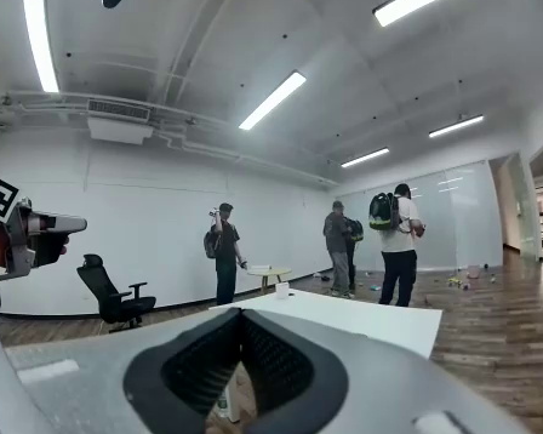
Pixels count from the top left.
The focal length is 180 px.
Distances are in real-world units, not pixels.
The straight-line distance between the point at (201, 159) and the point at (139, 260) is 2.0 m.
Measured from the camera, the farther of the point at (201, 159) and the point at (139, 260) is the point at (201, 159).
The point at (354, 215) and the point at (339, 194) are 0.7 m apart.
